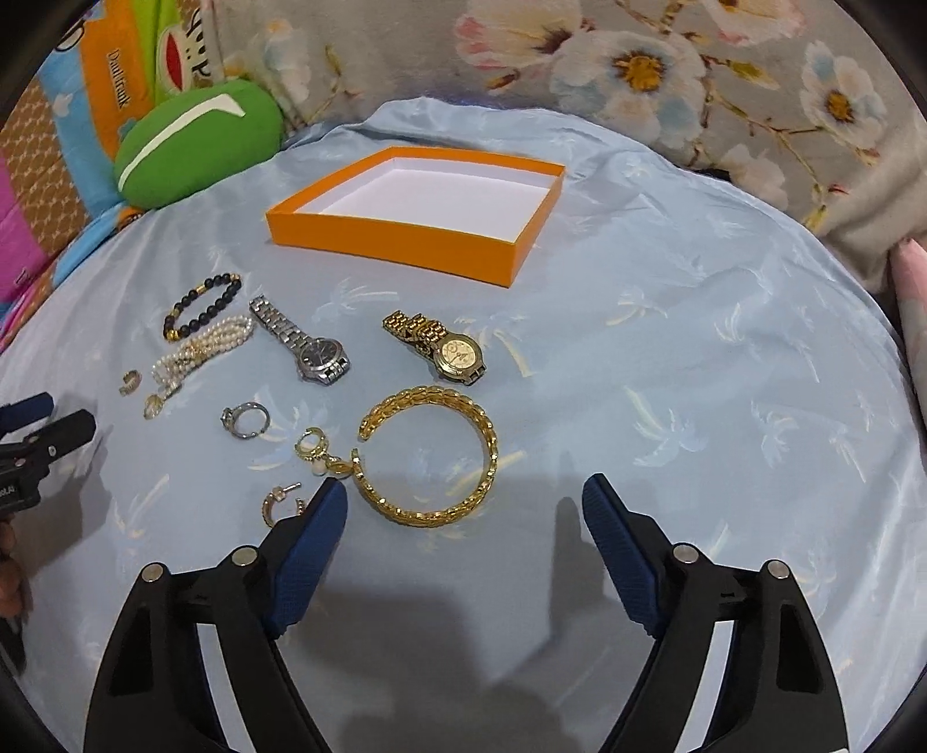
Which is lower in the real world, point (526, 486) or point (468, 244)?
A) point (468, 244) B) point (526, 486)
B
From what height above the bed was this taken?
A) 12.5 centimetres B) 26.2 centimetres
A
